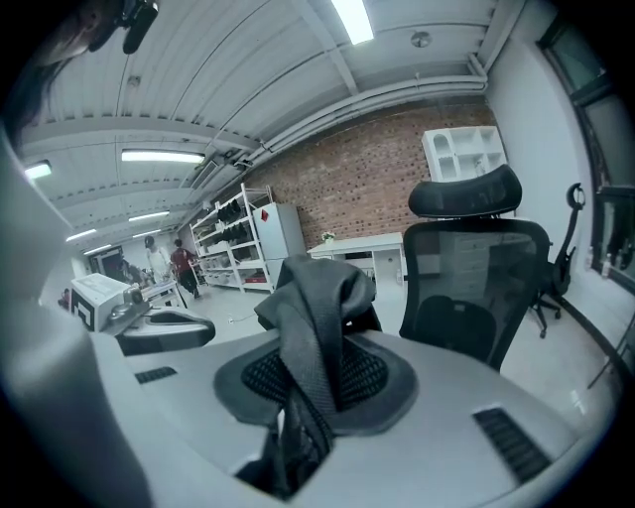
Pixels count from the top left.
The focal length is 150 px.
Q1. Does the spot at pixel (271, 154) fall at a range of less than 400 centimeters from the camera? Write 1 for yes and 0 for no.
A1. 1

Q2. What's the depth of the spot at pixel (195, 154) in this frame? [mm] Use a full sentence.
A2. From the viewpoint of this photo, the spot at pixel (195, 154) is 1523 millimeters away.

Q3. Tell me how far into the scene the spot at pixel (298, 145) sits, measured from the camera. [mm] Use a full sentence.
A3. The spot at pixel (298, 145) lies at roughly 2153 millimeters from the camera.

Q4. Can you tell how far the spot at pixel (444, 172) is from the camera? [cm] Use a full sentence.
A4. Relative to the camera, the spot at pixel (444, 172) sits at a depth of 124.2 centimeters.

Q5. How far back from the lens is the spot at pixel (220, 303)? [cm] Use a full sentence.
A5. Along the camera's viewing axis, the spot at pixel (220, 303) is 261.8 centimeters out.

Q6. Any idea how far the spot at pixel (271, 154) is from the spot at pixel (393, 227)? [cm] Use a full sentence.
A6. The estimated distance from the spot at pixel (393, 227) to the spot at pixel (271, 154) is 228.0 centimeters.

